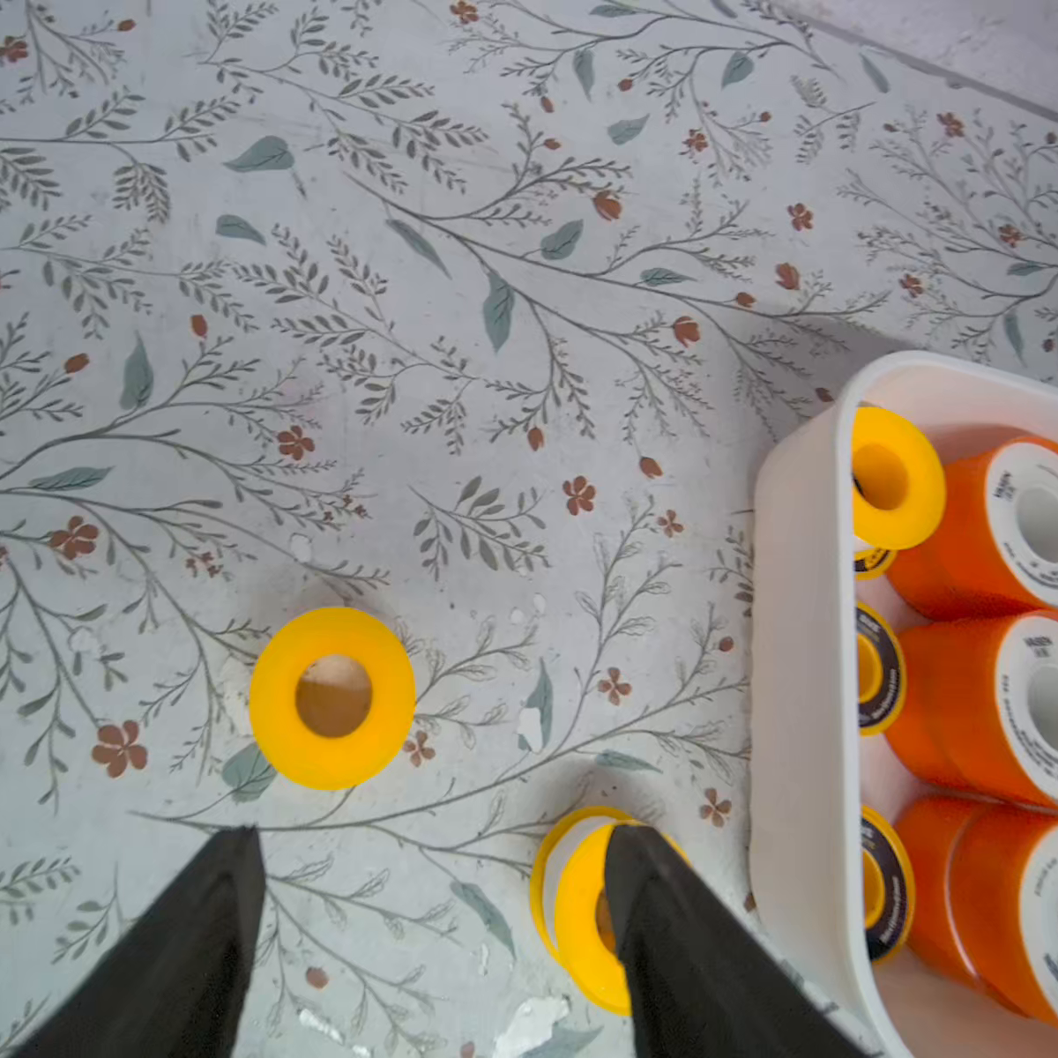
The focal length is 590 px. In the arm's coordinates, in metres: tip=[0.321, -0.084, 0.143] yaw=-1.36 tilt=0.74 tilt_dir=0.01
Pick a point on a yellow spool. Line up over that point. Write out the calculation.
Yellow spool: at (324, 762)
Going straight down, the gripper lands at: (392, 766)
Error right in the image: about -0.023 m
Error up in the image: about 0.002 m
Image right, in the arm's axes = (cos(yaw), sin(yaw)) = (cos(-1.36), sin(-1.36)) = (0.209, -0.978)
Image up, in the arm's axes = (-sin(yaw), cos(yaw)) = (0.978, 0.209)
Move = error right * image right + error up * image up = -0.023 * (0.209, -0.978) + 0.002 * (0.978, 0.209) = (-0.003, 0.023) m
Target = tip + move = (0.321, -0.084) + (-0.003, 0.023) = (0.318, -0.061) m
Distance to move = sqrt((-0.003)^2 + 0.023^2) = 0.023 m
Lined up before moving (within 0.02 m)? 0.023 >= 0.02, so no
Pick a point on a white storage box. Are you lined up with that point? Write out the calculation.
White storage box: at (823, 769)
Going straight down, the gripper lands at: (392, 766)
Error right in the image: about 0.143 m
Error up in the image: about -0.001 m
Image right, in the arm's axes = (cos(yaw), sin(yaw)) = (cos(-1.36), sin(-1.36)) = (0.209, -0.978)
Image up, in the arm's axes = (-sin(yaw), cos(yaw)) = (0.978, 0.209)
Move = error right * image right + error up * image up = 0.143 * (0.209, -0.978) + (-0.001) * (0.978, 0.209) = (0.029, -0.140) m
Target = tip + move = (0.321, -0.084) + (0.029, -0.140) = (0.350, -0.224) m
Distance to move = sqrt(0.029^2 + (-0.140)^2) = 0.143 m
Lined up (within 0.02 m)? 0.143 >= 0.02, so no
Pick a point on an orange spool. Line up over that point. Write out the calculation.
Orange spool: at (1023, 548)
Going straight down, the gripper lands at: (392, 766)
Error right in the image: about 0.252 m
Error up in the image: about 0.075 m
Image right, in the arm's axes = (cos(yaw), sin(yaw)) = (cos(-1.36), sin(-1.36)) = (0.209, -0.978)
Image up, in the arm's axes = (-sin(yaw), cos(yaw)) = (0.978, 0.209)
Move = error right * image right + error up * image up = 0.252 * (0.209, -0.978) + 0.075 * (0.978, 0.209) = (0.126, -0.231) m
Target = tip + move = (0.321, -0.084) + (0.126, -0.231) = (0.447, -0.315) m
Distance to move = sqrt(0.126^2 + (-0.231)^2) = 0.263 m
Lined up before moving (within 0.02 m)? 0.263 >= 0.02, so no
